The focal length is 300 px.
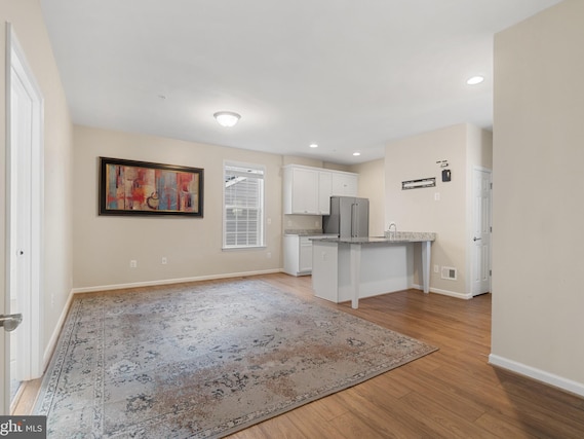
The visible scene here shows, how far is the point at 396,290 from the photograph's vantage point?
4.74m

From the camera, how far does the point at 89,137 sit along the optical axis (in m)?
4.78

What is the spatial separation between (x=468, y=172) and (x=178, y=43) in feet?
13.2

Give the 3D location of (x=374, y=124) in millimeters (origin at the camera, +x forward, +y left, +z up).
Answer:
(4504, -1251, 1429)

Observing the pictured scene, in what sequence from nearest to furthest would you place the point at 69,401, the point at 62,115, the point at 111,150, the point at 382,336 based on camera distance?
the point at 69,401 < the point at 382,336 < the point at 62,115 < the point at 111,150

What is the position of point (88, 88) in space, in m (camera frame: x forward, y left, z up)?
(3.46, 2.27, 1.46)

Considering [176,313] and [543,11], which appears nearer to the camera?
[543,11]

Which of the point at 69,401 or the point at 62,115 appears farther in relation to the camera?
the point at 62,115

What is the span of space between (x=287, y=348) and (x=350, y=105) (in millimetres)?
2919

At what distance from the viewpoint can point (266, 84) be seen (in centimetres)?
327

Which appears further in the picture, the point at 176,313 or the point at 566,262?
the point at 176,313

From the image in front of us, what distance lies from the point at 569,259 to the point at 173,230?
209 inches

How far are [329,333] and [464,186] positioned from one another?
298 cm

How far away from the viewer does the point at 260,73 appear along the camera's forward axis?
3.03 metres

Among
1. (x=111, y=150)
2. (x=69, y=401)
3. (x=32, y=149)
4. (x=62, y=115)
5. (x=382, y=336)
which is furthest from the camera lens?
(x=111, y=150)

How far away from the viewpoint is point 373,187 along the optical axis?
721 centimetres

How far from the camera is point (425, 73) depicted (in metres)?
2.94

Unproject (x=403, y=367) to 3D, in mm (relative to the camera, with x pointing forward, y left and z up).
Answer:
(2288, -868, -1144)

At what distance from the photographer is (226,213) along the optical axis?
19.8 ft

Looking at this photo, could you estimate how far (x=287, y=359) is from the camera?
2450 millimetres

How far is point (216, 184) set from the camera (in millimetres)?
5881

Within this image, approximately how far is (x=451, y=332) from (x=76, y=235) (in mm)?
5255

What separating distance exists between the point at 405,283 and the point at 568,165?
130 inches
